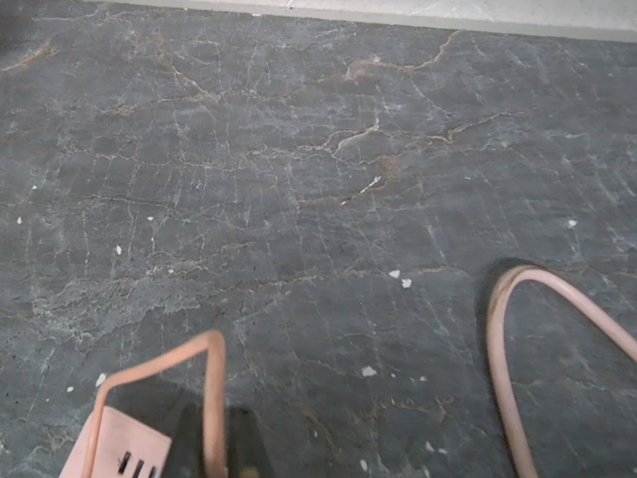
(1) which one is more distant the spot at pixel (299, 162) or the spot at pixel (232, 422)
Reply in plain English.
Solution: Farther: the spot at pixel (299, 162)
(2) which one is more distant the spot at pixel (351, 101) or the spot at pixel (554, 319)
Reply in plain English.
Solution: Farther: the spot at pixel (351, 101)
(3) which one is more distant the spot at pixel (52, 228) or the spot at pixel (208, 140)
Reply in plain English.
Solution: Farther: the spot at pixel (208, 140)
(4) If you stretched a string from the spot at pixel (299, 162) straight to the spot at pixel (351, 101), how long would it be? Reply in plain English.
Solution: ~6.6 centimeters
(5) Give me the range from the camera to the spot at pixel (378, 128). Reply in plain English.
Solution: I'd estimate 30.1 centimeters.
(6) How far is the spot at pixel (208, 140) located from the spot at pixel (232, 422)? Reply in plain English.
Solution: Estimated: 22.1 centimeters.
